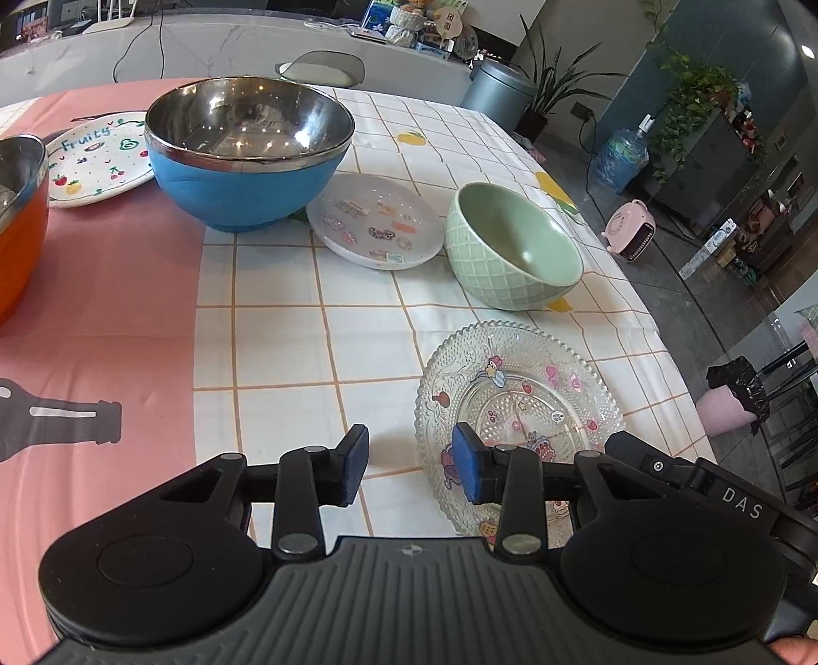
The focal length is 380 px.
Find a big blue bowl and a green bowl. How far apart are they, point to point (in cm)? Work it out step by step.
Big blue bowl: at (254, 178), depth ≈ 15.7 cm
Green bowl: at (541, 262), depth ≈ 26.1 cm
Gap across the image ≈ 16.9 cm
Depth gap = 26.1 − 15.7 = 10.4 cm
Total distance = √(gap across the image² + depth gap²) = √(16.9² + 10.4²) = 19.8 cm
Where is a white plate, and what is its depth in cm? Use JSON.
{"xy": [370, 220], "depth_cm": 25.2}
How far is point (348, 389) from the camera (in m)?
0.178
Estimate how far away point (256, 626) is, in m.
0.038
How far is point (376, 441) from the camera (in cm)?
16.9
